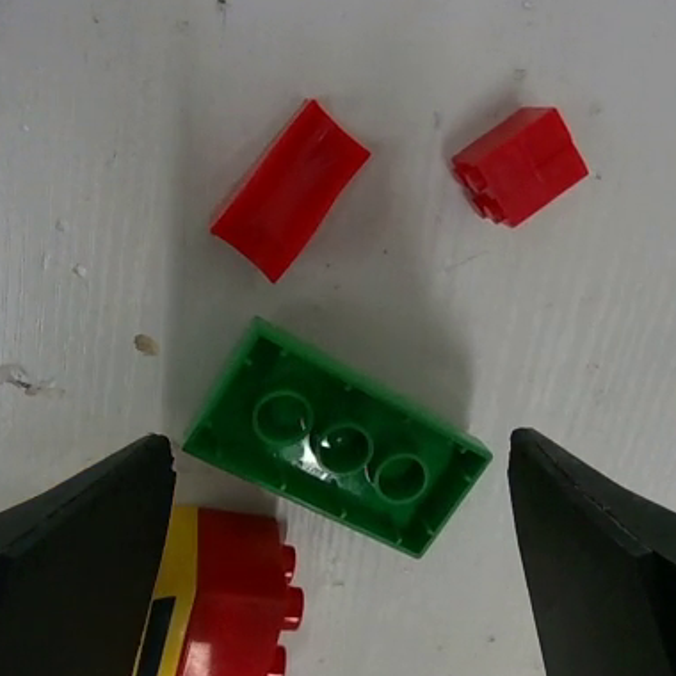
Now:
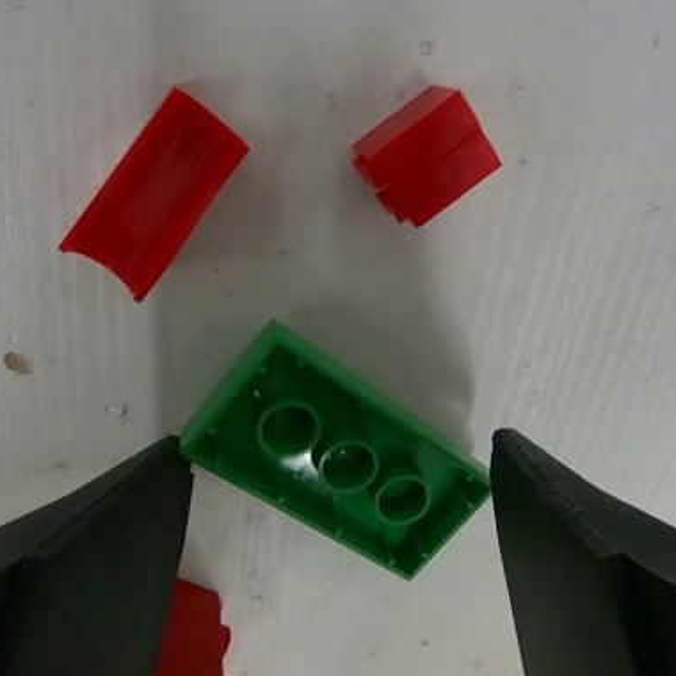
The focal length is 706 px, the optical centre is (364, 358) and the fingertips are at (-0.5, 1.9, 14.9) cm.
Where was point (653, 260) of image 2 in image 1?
out of view
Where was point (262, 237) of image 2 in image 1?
[371, 235]
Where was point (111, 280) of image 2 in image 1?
[240, 269]
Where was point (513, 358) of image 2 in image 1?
[582, 357]
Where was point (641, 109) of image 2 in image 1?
out of view
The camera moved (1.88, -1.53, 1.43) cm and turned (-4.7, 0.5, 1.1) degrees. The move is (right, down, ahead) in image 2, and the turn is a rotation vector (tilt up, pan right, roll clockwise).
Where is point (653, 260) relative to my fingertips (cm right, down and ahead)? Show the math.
In image 1: out of view, so can't triangulate
Depth ≈ 15.8 cm
Right of the camera = (x − centre x) × depth / focal length = (653 − 364) × 15.8 / 706 = 6.5 cm
Down from the camera = (y − centre y) × depth / focal length = (260 − 358) × 15.8 / 706 = -2.2 cm
Offset = (right, down, depth) − fingertips = (6.5, -2.2, 15.8) − (-0.5, 1.9, 14.9) = (7.0, -4.1, 0.9) cm
Between the fingers? no
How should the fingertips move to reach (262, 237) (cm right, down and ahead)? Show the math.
In image 1: (371, 235)
Lens distortion: small
With the camera's turn undone = (371, 235) rotated by (4.7, -0.5, -1.1) degrees = (362, 174)
Disparity in x = 362 − 262 = 100 px
Pixels from centre = 362 − 364 = -2 px
Depth = (focal length × move right − pixels from centre × move ahead) / disparity = (706 × 1.88 − (-2) × 1.43) / 100 = (1327.28 − (-2.86)) / 100 = 1330.14 / 100 = 13.3 cm
Right of the camera = (x − centre x) × depth / focal length = (262 − 364) × 13.3 / 706 = -1.9 cm
Down from the camera = (y − centre y) × depth / focal length = (237 − 358) × 13.3 / 706 = -2.3 cm
Offset = (right, down, depth) − fingertips = (-1.9, -2.3, 13.3) − (-0.5, 1.9, 14.9) = (-1.4, -4.2, -1.6) cm
Between the fingers? no
